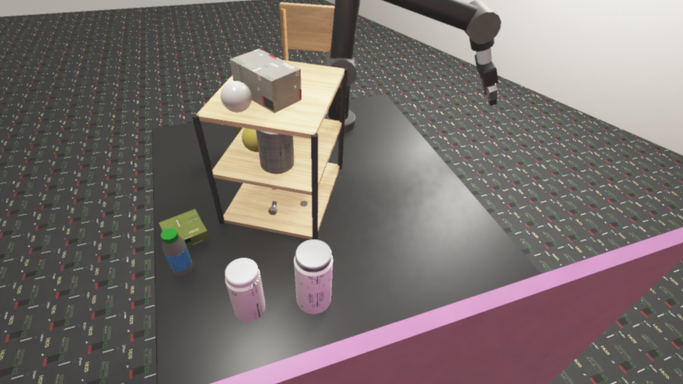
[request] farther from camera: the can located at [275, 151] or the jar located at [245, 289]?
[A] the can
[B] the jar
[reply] A
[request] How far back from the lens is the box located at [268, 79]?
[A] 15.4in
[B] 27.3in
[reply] B
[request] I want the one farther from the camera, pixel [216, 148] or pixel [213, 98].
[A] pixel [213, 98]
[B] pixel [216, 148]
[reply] B
